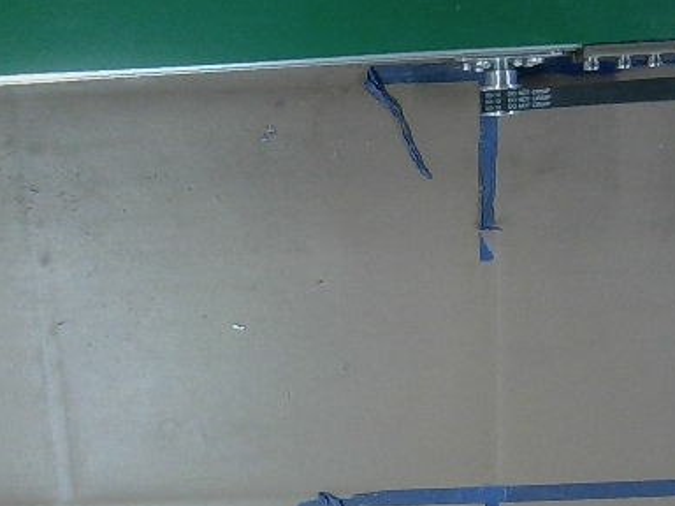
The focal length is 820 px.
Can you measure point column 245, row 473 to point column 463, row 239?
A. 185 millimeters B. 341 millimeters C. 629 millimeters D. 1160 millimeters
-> A.
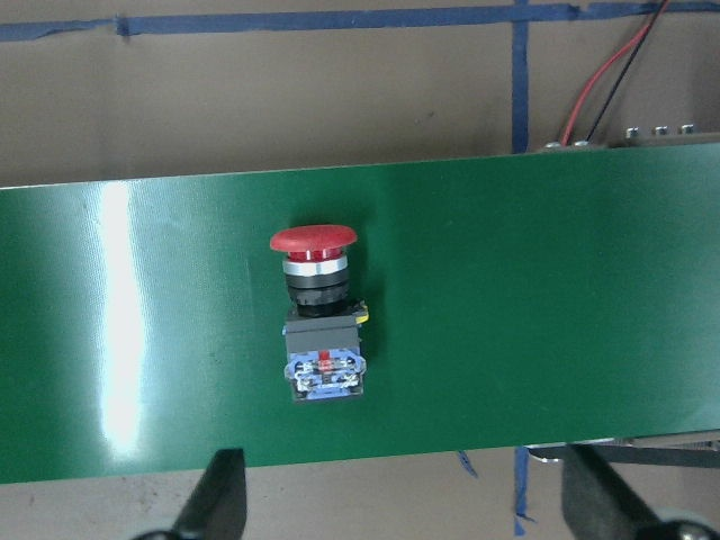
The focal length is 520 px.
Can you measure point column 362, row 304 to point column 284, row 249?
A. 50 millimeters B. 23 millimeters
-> A.
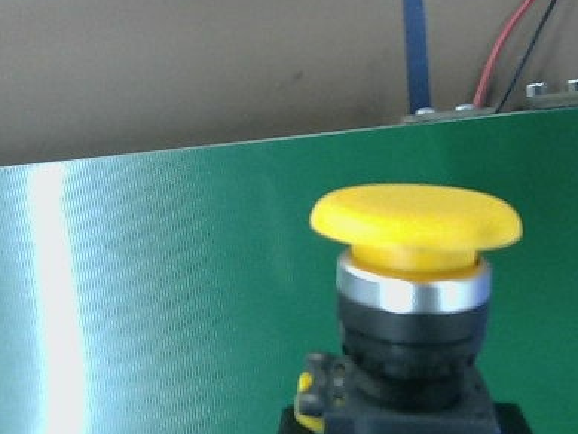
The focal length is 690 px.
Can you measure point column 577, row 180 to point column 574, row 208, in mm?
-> 10 millimeters.
